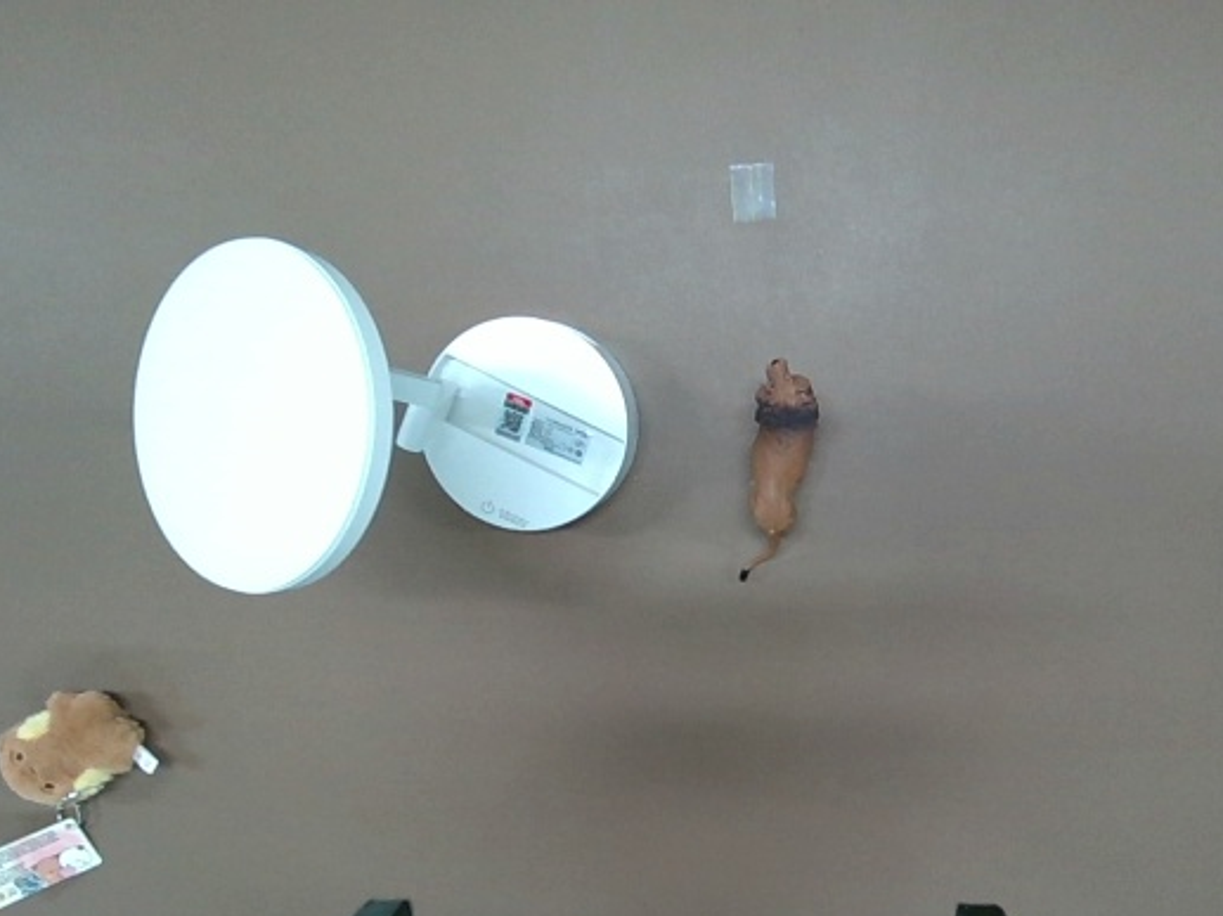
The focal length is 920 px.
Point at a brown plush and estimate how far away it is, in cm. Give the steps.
Pixel: (79, 744)
Opposite edges: (41, 713), (101, 789)
Span in the image = √((101 - 41)² + (789 - 713)²) = 97 px
True span ≈ 5.8 cm
Depth = focal length × true span / span in the image = 920 × 5.8 / 97 = 55.0 cm
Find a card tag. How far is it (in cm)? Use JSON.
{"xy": [57, 853], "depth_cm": 60.3}
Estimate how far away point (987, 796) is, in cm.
56.9
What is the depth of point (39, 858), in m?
0.603
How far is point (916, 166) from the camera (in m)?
0.501
